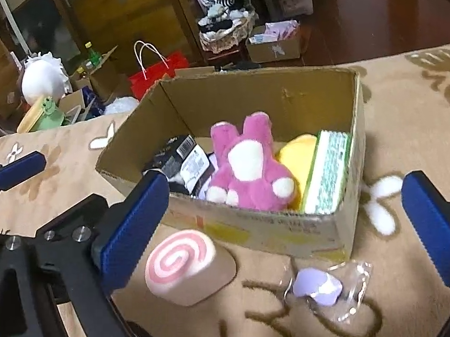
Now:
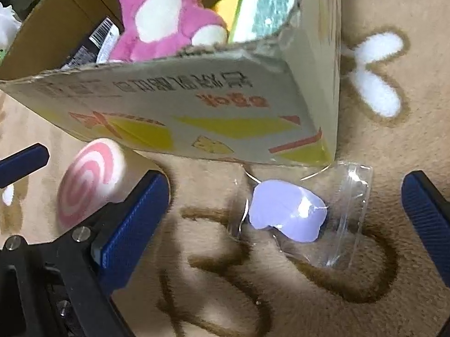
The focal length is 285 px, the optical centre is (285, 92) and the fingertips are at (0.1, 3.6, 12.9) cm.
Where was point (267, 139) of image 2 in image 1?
[312, 246]
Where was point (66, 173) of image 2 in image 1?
[159, 247]
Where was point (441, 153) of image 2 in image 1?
[418, 259]
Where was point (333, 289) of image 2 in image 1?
[341, 334]
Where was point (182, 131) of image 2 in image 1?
[260, 236]
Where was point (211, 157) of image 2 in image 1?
[269, 251]
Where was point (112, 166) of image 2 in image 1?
[205, 251]
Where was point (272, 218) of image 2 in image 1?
[308, 290]
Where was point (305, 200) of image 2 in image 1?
[329, 281]
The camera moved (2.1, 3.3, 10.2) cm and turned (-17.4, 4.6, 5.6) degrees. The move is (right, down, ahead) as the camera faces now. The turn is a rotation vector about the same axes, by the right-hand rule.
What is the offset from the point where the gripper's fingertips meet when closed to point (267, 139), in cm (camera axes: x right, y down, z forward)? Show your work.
Match in image 1: (312, 246)
Lens distortion: too large to triangulate
Estimated depth ≈ 12.6 cm
Right of the camera = (x - centre x) × depth / focal length = (267 - 285) × 12.6 / 285 = -0.8 cm
Down from the camera = (y - centre y) × depth / focal length = (139 - 92) × 12.6 / 285 = 2.1 cm
From the fingertips = (right, down, depth) - fingertips = (-0.8, 2.1, 12.6) - (0.1, 3.6, 12.9) = (-0.9, -1.5, -0.3) cm
If I closed now, would that point be between the fingertips? maybe
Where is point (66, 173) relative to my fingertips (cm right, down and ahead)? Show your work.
Match in image 1: (159, 247)
Lens distortion: too large to triangulate
Estimated depth ≈ 14.3 cm
Right of the camera ≈ -14.7 cm
Down from the camera ≈ 5.4 cm
From the fingertips = (right, down, depth) - fingertips = (-14.7, 5.4, 14.3) - (0.1, 3.6, 12.9) = (-14.8, 1.8, 1.4) cm
If I closed now, would that point be between the fingertips? no
